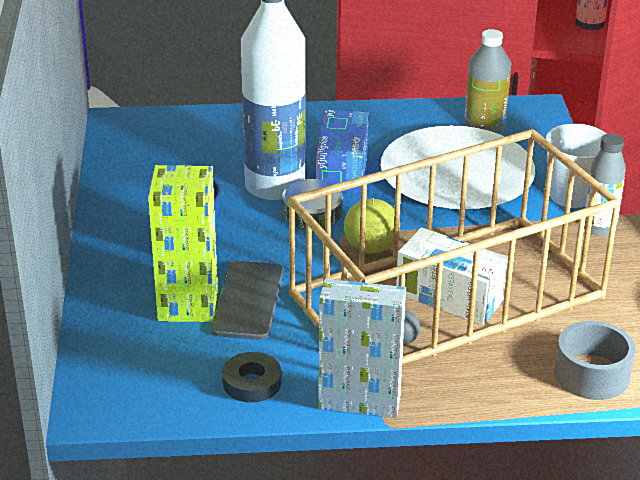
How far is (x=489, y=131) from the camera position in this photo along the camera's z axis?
2.160 metres

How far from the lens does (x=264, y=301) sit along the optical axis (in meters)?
1.832

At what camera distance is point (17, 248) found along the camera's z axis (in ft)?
4.821

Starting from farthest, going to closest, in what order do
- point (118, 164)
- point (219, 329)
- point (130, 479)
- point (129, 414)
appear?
1. point (130, 479)
2. point (118, 164)
3. point (219, 329)
4. point (129, 414)

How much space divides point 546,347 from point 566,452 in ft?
4.095

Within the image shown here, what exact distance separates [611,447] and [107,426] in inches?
62.58

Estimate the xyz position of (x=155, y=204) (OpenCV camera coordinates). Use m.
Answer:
(-0.198, -0.043, 1.706)

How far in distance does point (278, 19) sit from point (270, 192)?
26.3 centimetres

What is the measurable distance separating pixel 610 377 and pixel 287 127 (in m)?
0.583

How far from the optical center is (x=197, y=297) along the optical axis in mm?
1787

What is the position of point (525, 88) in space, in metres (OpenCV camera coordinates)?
(0.431, -0.318, 2.981)

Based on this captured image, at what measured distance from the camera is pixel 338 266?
1.909 m

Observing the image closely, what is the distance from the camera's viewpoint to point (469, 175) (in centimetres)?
208.6

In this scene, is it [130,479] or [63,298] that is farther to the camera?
[130,479]

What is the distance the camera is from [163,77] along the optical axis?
4246 mm

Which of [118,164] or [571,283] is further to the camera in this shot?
[118,164]

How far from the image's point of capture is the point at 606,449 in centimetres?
296.8

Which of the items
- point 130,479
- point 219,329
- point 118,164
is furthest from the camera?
point 130,479

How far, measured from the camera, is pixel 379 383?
1.640m

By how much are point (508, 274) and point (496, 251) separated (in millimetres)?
197

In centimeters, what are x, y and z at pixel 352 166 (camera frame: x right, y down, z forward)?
(4.6, -10.5, 202.7)

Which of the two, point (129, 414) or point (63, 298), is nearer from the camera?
point (129, 414)

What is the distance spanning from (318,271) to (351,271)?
0.255 metres
